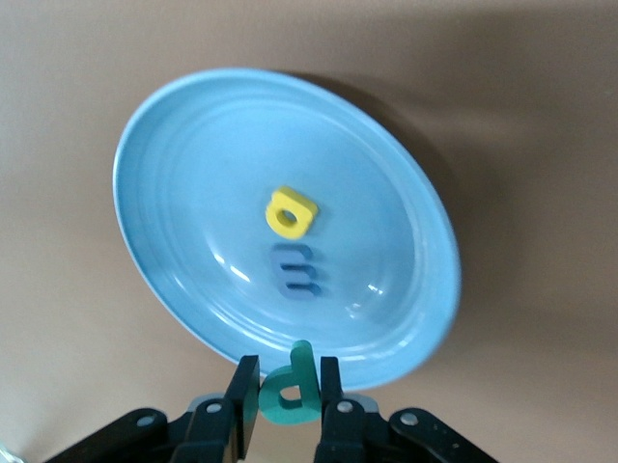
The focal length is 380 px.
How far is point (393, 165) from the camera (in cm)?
15.9
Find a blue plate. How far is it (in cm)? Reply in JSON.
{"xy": [184, 174], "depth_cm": 21.4}
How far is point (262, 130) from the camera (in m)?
0.183
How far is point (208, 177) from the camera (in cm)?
21.1
